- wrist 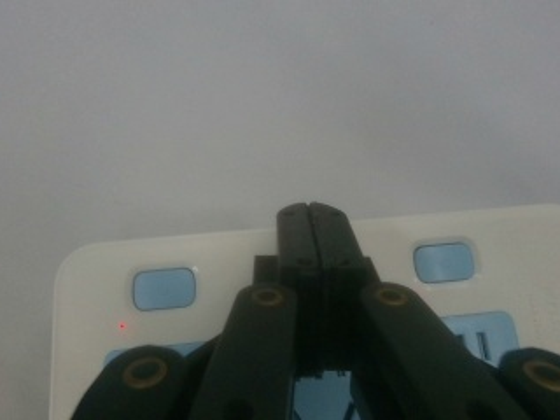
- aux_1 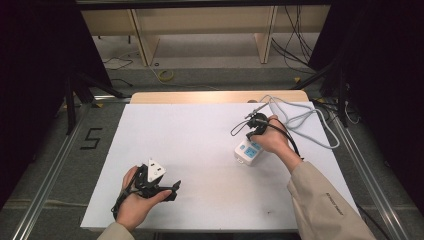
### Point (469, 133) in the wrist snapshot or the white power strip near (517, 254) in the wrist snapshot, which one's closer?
The white power strip near (517, 254) in the wrist snapshot, by the look of it.

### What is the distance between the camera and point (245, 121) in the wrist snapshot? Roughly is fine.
Close to 156 millimetres.

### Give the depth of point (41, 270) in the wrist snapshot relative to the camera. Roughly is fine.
Somewhere near 138 millimetres.

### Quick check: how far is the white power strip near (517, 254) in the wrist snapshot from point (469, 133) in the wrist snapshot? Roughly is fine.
That's roughly 62 millimetres.

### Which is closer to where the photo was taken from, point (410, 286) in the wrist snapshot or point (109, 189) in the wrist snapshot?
Looks like point (410, 286) in the wrist snapshot.

